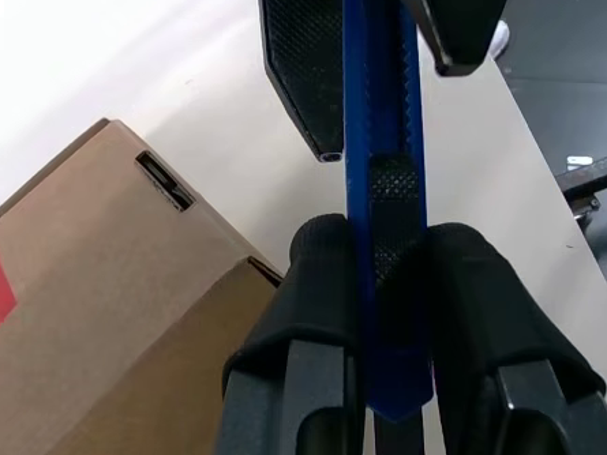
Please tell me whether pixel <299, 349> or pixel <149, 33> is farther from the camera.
pixel <149, 33>
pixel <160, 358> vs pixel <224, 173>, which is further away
pixel <224, 173>
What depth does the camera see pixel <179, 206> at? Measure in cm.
about 13.6 cm
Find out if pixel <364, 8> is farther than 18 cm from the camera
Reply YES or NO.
NO
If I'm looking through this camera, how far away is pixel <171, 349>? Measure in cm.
about 11.9 cm
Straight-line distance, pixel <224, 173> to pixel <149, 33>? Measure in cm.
about 19.8 cm
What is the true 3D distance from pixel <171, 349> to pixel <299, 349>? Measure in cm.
about 6.4 cm
